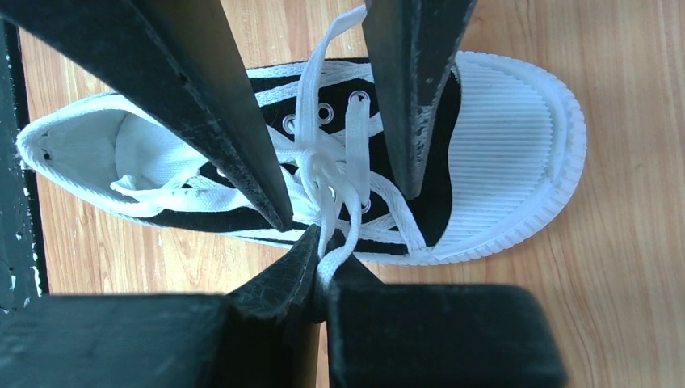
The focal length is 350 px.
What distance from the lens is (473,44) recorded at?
16.8cm

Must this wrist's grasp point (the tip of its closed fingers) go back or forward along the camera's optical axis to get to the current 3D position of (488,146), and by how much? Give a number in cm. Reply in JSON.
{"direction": "back", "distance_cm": 1.9}

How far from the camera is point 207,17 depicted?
78 mm

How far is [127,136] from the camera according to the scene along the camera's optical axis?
20.1cm

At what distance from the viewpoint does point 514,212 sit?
13.0 cm

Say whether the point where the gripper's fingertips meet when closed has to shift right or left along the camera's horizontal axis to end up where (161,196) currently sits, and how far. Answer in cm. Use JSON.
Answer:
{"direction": "left", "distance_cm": 7.0}

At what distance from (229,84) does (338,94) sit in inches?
2.59

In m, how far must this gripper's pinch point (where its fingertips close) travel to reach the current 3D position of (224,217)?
0.05

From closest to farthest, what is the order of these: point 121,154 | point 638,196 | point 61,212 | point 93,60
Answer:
point 93,60 → point 638,196 → point 121,154 → point 61,212

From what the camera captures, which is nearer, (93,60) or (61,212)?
(93,60)

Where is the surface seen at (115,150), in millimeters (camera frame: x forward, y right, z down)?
(202, -131, -24)

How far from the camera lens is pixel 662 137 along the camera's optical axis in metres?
0.14

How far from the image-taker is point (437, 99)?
0.08 m

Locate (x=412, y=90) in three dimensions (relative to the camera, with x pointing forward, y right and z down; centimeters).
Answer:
(7.6, 1.6, -2.2)

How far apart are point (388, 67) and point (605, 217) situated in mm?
135

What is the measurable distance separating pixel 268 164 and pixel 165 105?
0.04 meters

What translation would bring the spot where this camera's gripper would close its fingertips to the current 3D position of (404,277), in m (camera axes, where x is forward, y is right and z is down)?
(0.036, 0.041, 0.028)

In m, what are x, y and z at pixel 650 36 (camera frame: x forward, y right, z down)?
(0.143, 0.129, -0.064)

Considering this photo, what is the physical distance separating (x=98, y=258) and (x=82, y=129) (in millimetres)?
143

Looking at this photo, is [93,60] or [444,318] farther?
[93,60]

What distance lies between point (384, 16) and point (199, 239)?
0.20 m

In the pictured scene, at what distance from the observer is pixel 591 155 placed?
0.499 ft

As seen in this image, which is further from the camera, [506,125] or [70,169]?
[70,169]

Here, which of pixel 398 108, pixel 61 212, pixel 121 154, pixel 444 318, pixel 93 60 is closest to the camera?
pixel 444 318

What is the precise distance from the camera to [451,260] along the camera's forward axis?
5.88 inches

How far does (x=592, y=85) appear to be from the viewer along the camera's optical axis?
151 mm

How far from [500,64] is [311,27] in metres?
0.11
